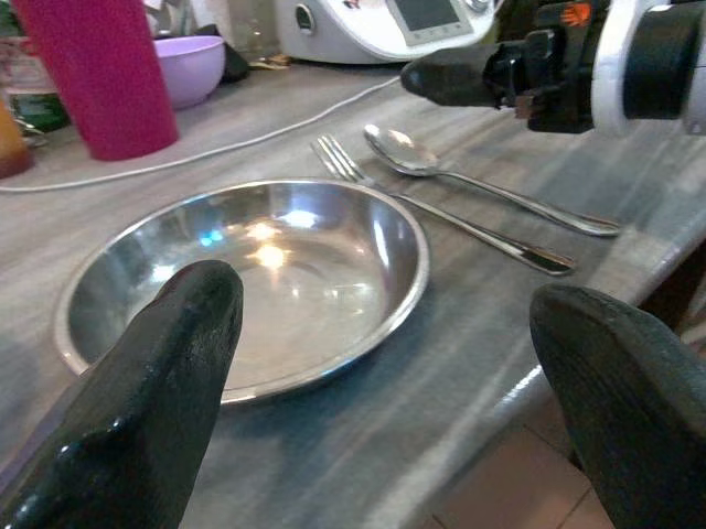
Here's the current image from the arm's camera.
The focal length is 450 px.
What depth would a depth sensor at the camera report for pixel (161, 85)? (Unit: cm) Pixel (161, 85) has a depth from the camera of 41.0 cm.
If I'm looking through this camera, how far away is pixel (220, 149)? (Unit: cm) Seen from the camera, pixel (220, 149) lies at a depth of 39.9 cm.
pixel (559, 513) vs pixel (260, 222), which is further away As for pixel (559, 513) and pixel (260, 222), the farther away is pixel (559, 513).
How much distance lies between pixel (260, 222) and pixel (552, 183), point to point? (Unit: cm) Taking depth into account, pixel (260, 222) and pixel (552, 183) are 19.1 cm apart.
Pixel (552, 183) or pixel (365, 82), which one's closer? In the depth comparison of pixel (365, 82) and pixel (552, 183), the closer one is pixel (552, 183).
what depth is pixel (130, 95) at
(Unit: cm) From the lens, pixel (130, 95) is about 38.5 cm away.
